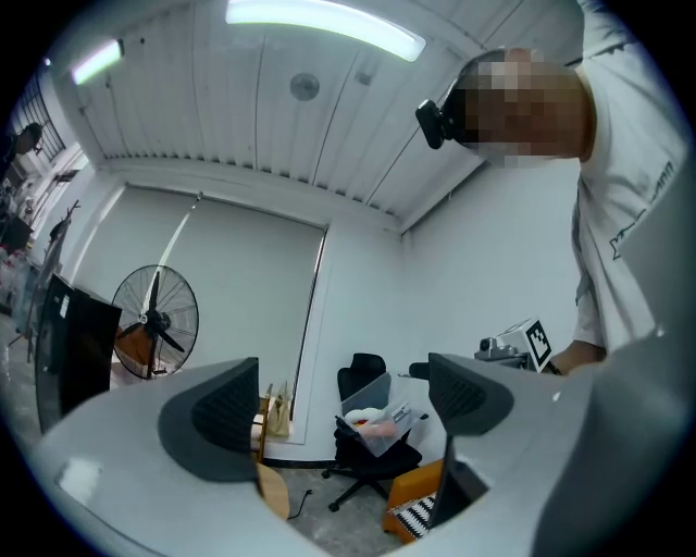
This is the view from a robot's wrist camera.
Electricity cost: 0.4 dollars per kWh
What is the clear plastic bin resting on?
A black office chair
From where the camera stands, is the spot at x=365, y=243 or the spot at x=359, y=382 closer? Format: JSON
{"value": "spot at x=359, y=382"}
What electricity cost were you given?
0.4 dollars per kWh
Tell me which of the spot at x=277, y=353 and the spot at x=297, y=201 is more distant from the lens. Format: JSON
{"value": "spot at x=297, y=201"}
Find how much deeper the spot at x=393, y=338 is than the spot at x=482, y=264 in this image. Use centimetres. A rough figure will do. Format: JSON
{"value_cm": 51}
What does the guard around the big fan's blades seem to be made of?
Metal wire
The spot at x=303, y=187 — depth? Use centimetres. A rough figure will do. Format: JSON
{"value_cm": 175}
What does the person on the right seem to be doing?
Handling a device with a black-and-white marker on it
